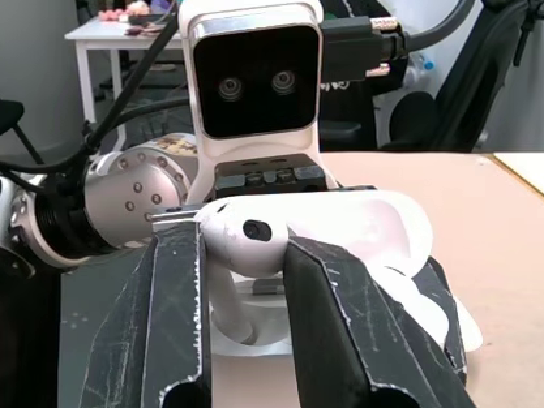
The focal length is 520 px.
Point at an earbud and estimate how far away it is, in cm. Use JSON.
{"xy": [247, 240], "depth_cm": 9.5}
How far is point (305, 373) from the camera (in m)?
0.082
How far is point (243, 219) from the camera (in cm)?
9.6
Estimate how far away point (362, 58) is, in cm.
17.6
